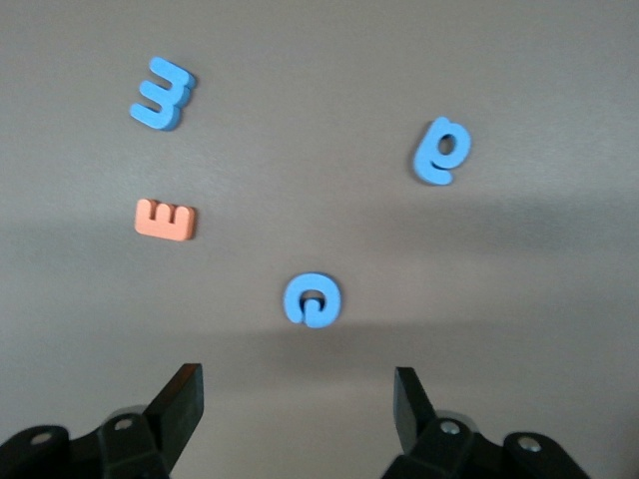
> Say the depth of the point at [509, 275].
It's 219 mm away.
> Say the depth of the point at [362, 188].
It's 219 mm away.
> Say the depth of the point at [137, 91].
It's 223 mm away.
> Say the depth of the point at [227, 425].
It's 241 mm away.
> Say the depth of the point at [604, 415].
It's 224 mm away.
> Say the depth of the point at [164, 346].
It's 239 mm away.
